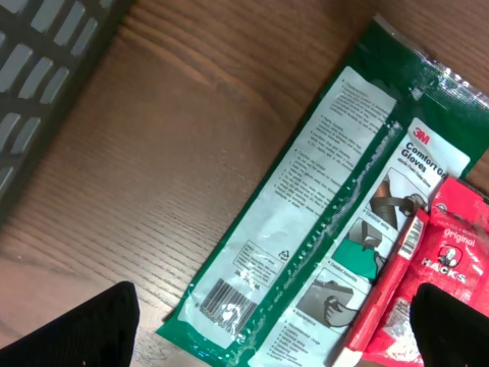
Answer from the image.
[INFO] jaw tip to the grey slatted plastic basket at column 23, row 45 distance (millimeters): 170
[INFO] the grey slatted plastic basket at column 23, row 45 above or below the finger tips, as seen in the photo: above
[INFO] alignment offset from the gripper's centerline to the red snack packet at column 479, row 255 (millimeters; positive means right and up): (157, -85)
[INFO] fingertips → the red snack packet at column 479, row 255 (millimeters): 220
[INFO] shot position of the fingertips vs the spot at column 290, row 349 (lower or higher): higher
